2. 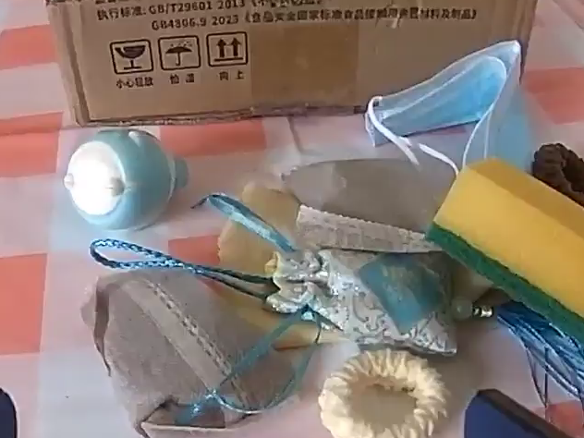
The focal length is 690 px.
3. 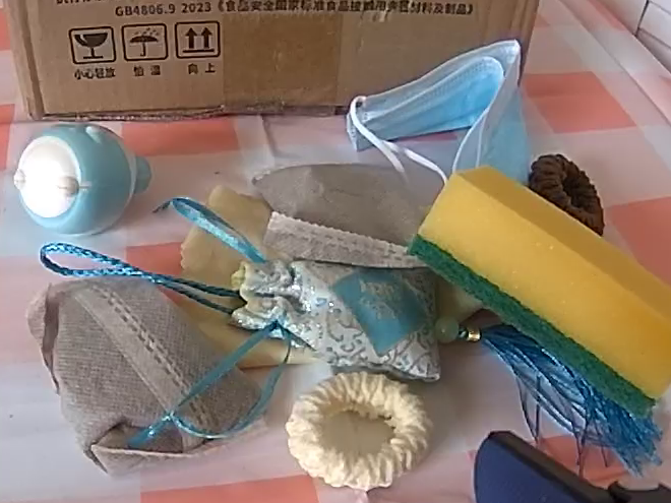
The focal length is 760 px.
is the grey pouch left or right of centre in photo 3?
Left.
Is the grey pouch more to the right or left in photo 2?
Left.
